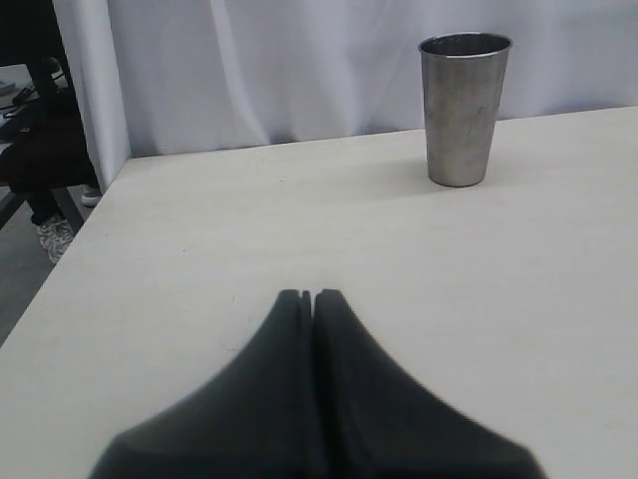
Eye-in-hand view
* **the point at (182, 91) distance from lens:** 652 mm.
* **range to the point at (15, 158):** 966 mm.
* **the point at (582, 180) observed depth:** 523 mm.
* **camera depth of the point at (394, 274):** 424 mm.
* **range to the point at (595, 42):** 636 mm.
